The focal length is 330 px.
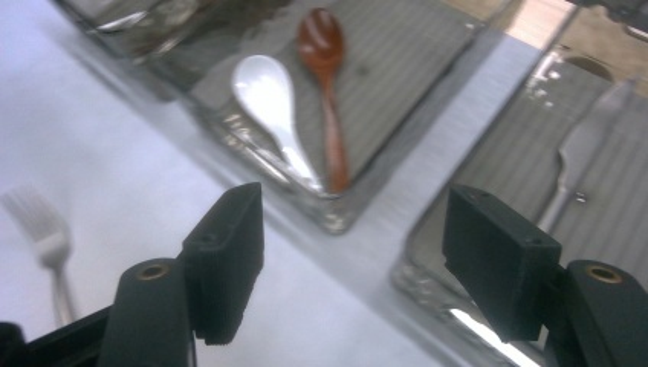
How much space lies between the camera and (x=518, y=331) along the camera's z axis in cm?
7.1

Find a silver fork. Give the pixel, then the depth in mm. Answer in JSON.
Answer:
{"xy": [42, 230], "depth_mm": 248}

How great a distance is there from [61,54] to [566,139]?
0.452 metres

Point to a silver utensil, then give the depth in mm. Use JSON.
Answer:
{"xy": [573, 153], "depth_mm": 245}

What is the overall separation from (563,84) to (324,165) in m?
0.207

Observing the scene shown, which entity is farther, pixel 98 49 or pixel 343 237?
pixel 98 49

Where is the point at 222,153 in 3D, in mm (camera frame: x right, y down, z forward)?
(-80, -24, 263)

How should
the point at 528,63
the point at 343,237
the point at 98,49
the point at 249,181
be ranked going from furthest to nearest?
the point at 98,49 > the point at 528,63 > the point at 249,181 > the point at 343,237

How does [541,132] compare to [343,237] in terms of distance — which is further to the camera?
[541,132]

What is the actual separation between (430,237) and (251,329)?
0.131 m

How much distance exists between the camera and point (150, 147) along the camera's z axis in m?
0.272

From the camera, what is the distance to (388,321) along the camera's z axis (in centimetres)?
20.7

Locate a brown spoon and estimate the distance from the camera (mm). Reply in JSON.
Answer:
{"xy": [324, 61], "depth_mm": 273}

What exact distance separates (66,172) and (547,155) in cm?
37.7

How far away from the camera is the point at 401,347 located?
201mm

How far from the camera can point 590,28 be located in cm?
26.3

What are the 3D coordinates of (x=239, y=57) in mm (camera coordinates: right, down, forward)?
(-76, -113, 298)

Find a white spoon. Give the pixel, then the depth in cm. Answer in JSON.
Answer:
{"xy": [268, 98], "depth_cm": 25.9}

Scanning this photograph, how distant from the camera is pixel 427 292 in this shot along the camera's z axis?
0.593ft

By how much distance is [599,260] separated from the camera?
0.701ft

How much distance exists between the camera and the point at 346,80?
0.282 m
